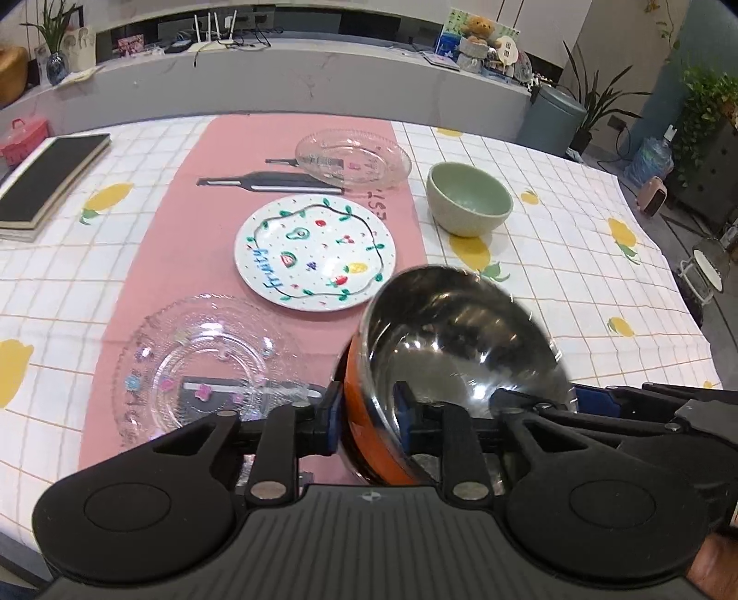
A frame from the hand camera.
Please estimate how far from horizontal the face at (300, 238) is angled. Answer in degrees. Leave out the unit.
2
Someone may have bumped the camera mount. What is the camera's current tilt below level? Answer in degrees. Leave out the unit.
52
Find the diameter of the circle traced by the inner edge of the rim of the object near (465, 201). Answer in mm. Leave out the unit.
92
